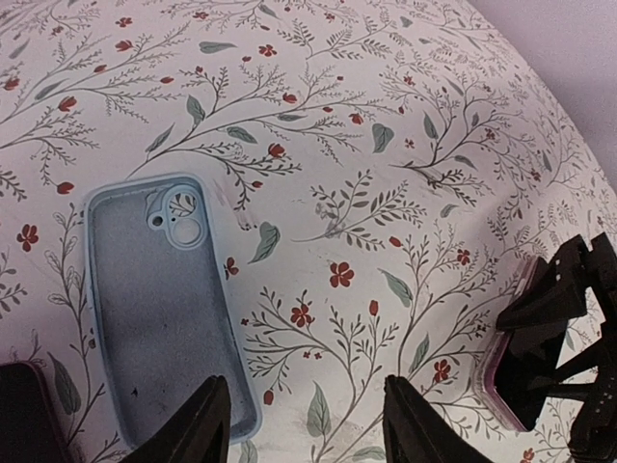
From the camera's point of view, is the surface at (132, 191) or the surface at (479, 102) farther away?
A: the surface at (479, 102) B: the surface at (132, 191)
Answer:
A
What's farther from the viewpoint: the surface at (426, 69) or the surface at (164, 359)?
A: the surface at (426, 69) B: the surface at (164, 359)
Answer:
A
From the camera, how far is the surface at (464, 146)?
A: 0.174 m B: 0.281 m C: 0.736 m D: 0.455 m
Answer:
B
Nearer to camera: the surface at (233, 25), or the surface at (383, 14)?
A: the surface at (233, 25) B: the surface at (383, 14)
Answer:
A
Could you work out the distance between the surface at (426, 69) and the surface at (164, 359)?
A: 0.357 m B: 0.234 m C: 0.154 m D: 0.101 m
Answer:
A
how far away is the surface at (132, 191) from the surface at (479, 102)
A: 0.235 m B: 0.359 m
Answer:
B
